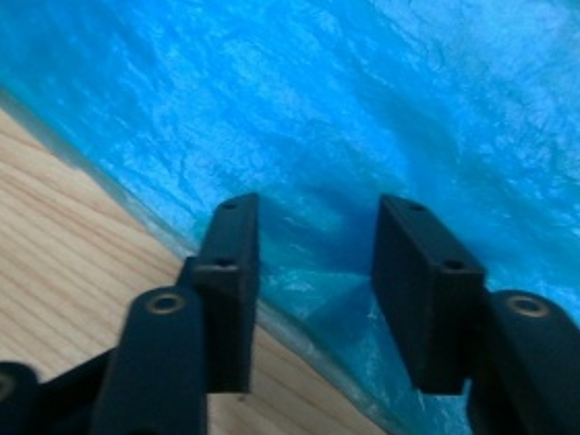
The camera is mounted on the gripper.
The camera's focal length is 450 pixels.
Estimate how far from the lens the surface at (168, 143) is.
11.6 centimeters

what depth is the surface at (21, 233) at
10.9 centimeters

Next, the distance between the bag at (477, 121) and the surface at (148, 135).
8.8 centimeters

